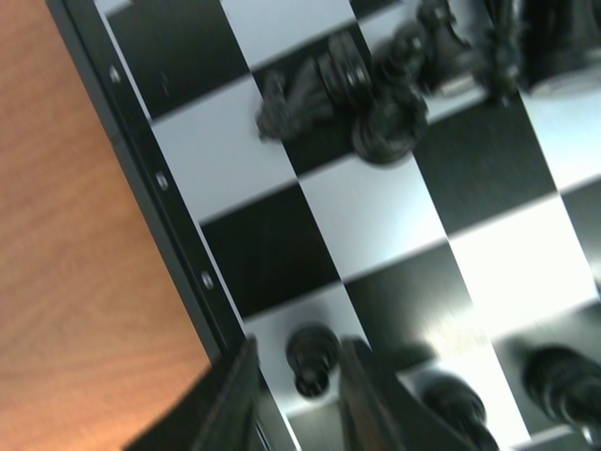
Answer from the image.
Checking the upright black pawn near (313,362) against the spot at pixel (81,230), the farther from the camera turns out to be the spot at pixel (81,230).
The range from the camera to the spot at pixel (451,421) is 9.1 cm.
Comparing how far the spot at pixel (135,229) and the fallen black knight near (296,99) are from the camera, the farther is the spot at pixel (135,229).
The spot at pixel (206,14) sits 10.0 cm from the camera.
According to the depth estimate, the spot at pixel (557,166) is 9.7 cm from the camera.
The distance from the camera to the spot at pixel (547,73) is 8.4 cm.
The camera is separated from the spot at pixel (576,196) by 9.7 cm.
